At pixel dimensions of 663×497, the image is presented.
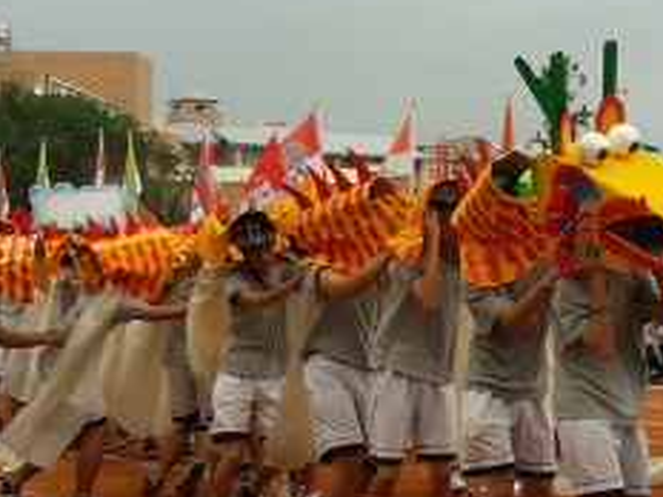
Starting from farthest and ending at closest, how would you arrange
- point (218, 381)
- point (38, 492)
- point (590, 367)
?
point (38, 492) → point (218, 381) → point (590, 367)

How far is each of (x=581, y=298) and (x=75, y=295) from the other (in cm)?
531

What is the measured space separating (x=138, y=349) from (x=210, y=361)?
2.89 ft

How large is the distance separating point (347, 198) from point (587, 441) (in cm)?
234

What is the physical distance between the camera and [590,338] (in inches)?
249

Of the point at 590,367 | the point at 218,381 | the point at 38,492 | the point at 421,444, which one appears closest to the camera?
the point at 590,367

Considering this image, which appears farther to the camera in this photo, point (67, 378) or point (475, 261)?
point (67, 378)

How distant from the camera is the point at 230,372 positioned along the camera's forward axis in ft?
29.7

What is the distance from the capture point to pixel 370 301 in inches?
333

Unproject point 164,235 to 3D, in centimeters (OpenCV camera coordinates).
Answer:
(-106, -8, 1010)

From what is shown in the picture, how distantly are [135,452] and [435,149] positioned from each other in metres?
5.90

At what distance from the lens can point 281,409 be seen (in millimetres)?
9001

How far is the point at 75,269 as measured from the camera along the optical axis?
10.2m

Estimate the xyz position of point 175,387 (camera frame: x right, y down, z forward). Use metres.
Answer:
(-1.01, 0.91, 10.28)

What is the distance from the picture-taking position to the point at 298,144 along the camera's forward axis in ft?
41.2

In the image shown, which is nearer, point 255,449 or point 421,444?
point 421,444

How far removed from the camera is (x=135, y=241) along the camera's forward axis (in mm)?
9959

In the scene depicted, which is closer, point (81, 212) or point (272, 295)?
point (272, 295)

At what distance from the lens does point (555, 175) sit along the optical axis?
6.31m

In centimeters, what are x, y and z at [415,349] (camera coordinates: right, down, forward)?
(42, 51, 780)

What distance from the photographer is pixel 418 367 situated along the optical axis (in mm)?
7771

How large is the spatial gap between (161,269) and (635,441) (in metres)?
4.22

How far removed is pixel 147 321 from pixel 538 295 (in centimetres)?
399
